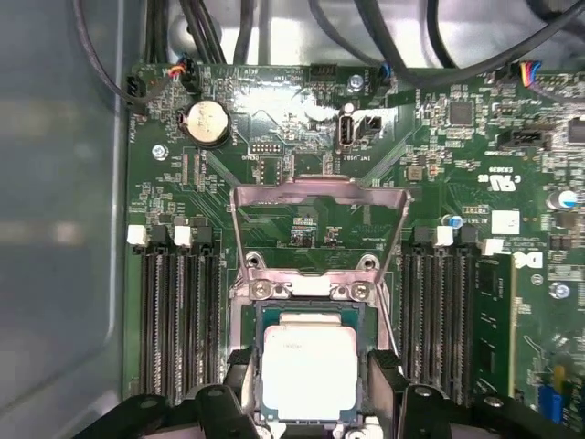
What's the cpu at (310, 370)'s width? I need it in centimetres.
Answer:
4.3
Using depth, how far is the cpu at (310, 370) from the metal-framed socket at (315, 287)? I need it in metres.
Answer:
0.037
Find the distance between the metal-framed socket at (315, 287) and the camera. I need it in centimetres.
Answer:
17.0
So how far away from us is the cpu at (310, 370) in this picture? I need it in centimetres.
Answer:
15.6
